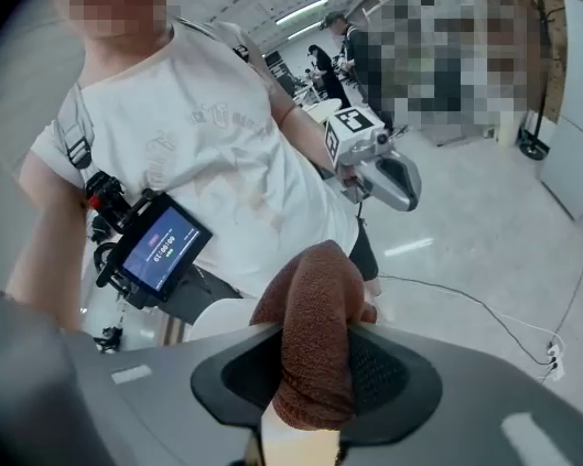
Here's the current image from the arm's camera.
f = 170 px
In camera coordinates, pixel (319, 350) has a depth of 7 centimeters.
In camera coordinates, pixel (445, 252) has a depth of 86 centimeters.
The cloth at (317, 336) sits 8 centimeters from the camera.
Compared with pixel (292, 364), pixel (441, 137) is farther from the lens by 121 centimeters.
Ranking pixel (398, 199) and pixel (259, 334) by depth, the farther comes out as pixel (398, 199).
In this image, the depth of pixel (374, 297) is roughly 104 centimeters.
